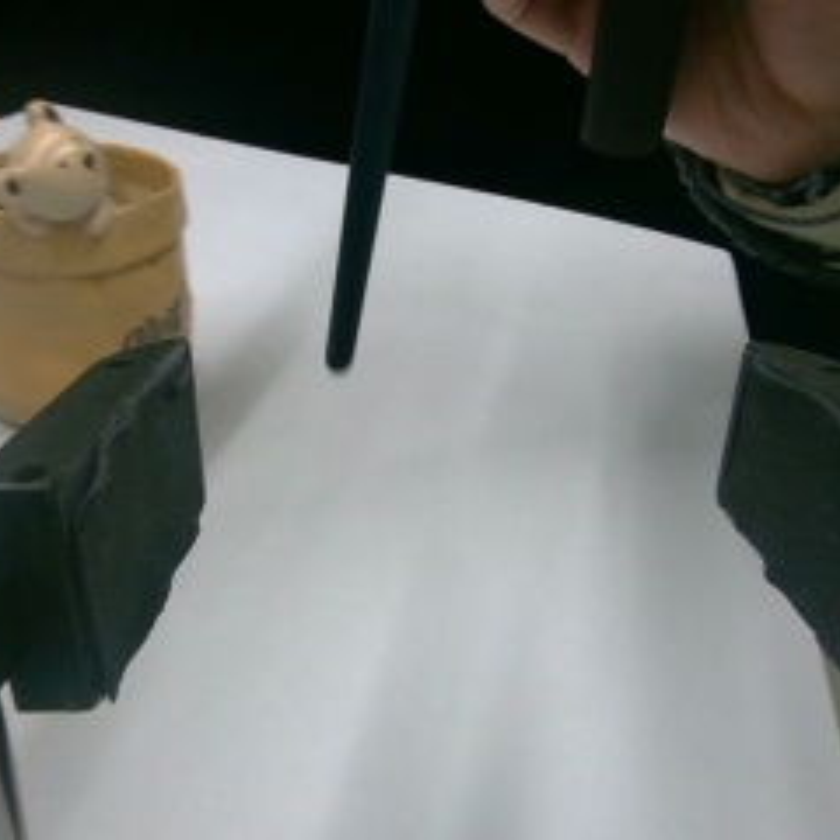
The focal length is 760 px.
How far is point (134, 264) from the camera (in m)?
0.247
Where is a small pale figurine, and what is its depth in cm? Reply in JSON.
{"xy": [50, 183], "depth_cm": 21.1}
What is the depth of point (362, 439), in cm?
28.8
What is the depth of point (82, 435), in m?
0.081
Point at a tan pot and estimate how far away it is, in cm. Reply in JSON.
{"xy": [68, 295], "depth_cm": 23.8}
